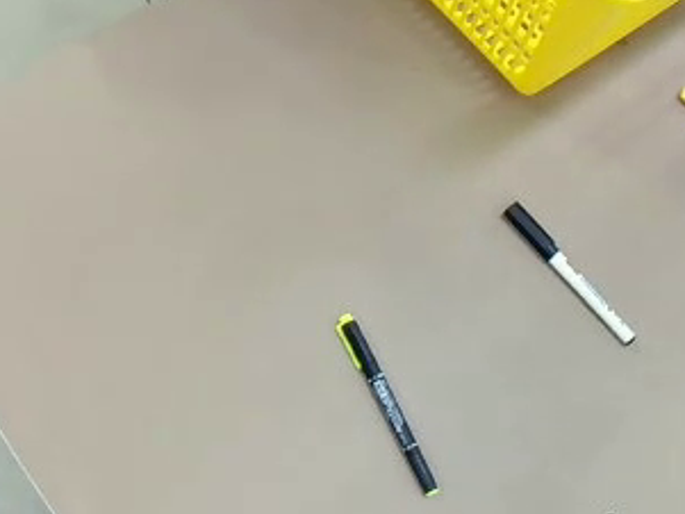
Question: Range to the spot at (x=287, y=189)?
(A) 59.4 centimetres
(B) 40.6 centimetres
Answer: (A) 59.4 centimetres

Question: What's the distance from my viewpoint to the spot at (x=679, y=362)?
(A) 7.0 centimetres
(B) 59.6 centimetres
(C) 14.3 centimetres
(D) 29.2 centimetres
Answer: (B) 59.6 centimetres

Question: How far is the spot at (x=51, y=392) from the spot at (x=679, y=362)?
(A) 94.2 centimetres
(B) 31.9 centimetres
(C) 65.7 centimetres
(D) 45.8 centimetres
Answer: (D) 45.8 centimetres

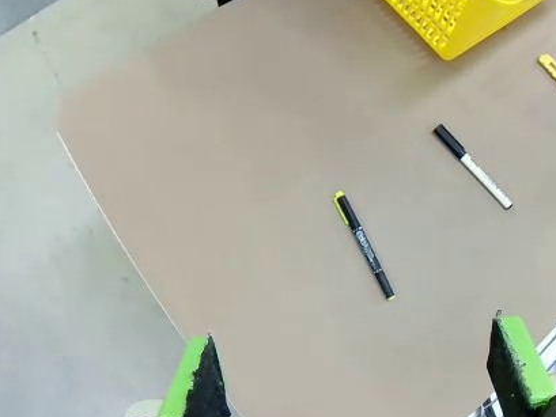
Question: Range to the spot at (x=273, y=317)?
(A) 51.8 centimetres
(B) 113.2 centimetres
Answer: (A) 51.8 centimetres

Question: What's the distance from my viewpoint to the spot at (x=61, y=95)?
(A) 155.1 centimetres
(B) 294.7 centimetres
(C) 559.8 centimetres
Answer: (A) 155.1 centimetres

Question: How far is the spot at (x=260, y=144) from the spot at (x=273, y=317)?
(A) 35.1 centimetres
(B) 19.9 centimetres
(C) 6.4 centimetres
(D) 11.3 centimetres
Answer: (B) 19.9 centimetres

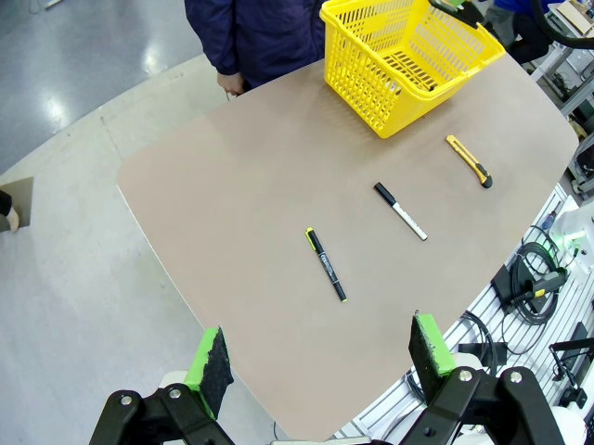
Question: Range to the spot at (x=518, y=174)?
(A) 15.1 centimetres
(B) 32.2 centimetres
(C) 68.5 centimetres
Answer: (C) 68.5 centimetres

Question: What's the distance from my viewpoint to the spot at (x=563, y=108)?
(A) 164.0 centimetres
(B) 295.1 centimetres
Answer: (A) 164.0 centimetres

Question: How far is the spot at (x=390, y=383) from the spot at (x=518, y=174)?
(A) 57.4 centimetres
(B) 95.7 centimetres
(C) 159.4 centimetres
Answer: (A) 57.4 centimetres

